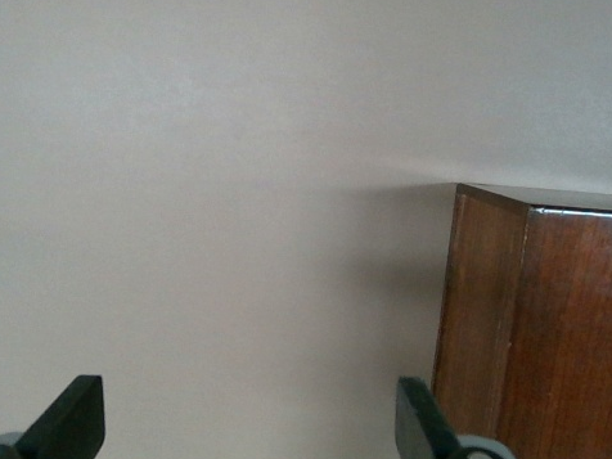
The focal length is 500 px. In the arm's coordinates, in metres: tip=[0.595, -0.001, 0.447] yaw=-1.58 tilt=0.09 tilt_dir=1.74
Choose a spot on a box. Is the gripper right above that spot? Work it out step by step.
Box: pixel (585, 338)
Going straight down, the gripper lands at: (304, 227)
Gap right in the image ≈ 0.231 m
Gap up in the image ≈ -0.064 m
Image right, in the arm's axes = (cos(yaw), sin(yaw)) = (cos(-1.58), sin(-1.58)) = (-0.009, -1.000)
Image up, in the arm's axes = (-sin(yaw), cos(yaw)) = (1.000, -0.009)
Move = gap right × image right + gap up × image up = 0.231 × (-0.009, -1.000) + (-0.064) × (1.000, -0.009) = (-0.066, -0.230) m
Target = tip + move = (0.595, -0.001) + (-0.066, -0.230) = (0.529, -0.231) m
Length of the move = √((-0.066)² + (-0.230)²) = 0.239 m
Lined up (within 0.02 m)? 0.239 ≥ 0.02, so no
